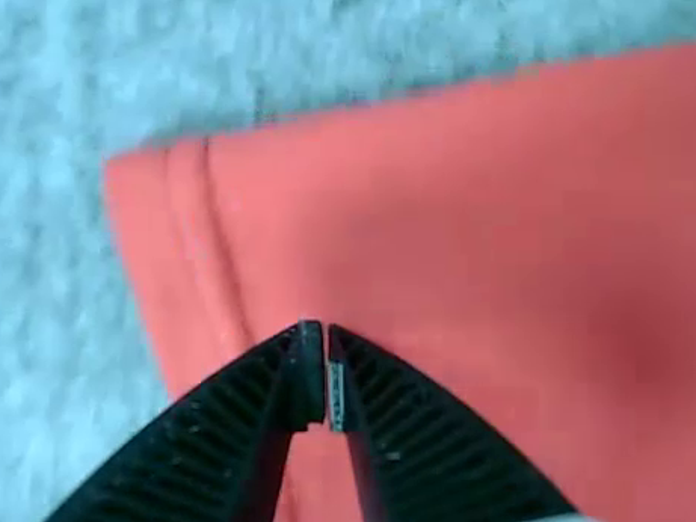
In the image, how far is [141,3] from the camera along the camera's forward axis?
11.9cm

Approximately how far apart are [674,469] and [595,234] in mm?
51

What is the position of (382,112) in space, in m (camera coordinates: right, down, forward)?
(0.006, -0.027, 0.124)

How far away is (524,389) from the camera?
0.137 m

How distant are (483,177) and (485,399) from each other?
4.4 cm

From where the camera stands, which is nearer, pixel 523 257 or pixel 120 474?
pixel 120 474

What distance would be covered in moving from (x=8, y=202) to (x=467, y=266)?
88 millimetres

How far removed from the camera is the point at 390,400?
0.106 metres

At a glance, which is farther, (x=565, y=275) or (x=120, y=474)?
(x=565, y=275)

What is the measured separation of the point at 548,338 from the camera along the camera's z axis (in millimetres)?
135

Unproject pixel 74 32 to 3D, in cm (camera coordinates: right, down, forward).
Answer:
(-4.9, -4.1, 12.1)

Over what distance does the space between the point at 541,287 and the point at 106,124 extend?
87mm

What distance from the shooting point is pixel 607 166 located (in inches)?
4.96

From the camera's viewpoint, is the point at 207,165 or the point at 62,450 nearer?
the point at 207,165

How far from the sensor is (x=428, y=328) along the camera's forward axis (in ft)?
0.439

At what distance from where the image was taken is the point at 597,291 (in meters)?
0.132

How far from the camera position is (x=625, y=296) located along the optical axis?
0.132m

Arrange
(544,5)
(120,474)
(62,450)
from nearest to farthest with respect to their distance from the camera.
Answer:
(120,474)
(544,5)
(62,450)

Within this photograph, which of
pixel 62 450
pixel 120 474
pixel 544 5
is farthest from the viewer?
pixel 62 450

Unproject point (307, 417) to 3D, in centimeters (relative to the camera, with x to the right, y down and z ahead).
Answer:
(-0.7, 2.6, 11.8)

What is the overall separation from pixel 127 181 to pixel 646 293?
10.1 centimetres

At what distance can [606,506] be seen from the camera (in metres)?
0.140
